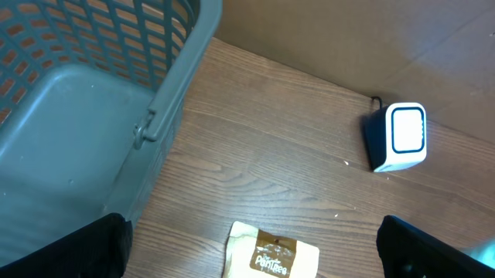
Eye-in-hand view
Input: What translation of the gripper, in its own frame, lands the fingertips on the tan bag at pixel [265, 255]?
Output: 2.7 cm to the right / 27.6 cm down / 21.2 cm forward.
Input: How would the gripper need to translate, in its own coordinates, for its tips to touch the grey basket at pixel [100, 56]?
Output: 23.8 cm to the left / 1.6 cm up / 34.7 cm forward.
